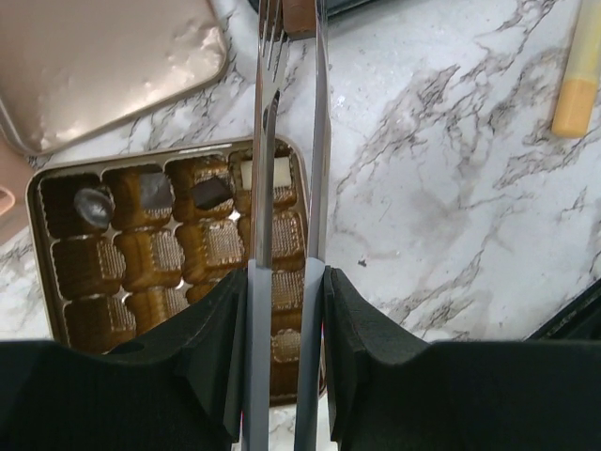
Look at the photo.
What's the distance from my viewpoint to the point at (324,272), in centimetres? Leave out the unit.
13.2

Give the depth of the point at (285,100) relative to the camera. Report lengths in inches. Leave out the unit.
11.4

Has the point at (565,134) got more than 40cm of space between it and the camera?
no

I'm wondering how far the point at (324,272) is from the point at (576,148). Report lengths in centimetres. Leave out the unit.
27.6

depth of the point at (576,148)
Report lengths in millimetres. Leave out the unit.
291

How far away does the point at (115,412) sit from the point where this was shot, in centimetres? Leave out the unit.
4.6

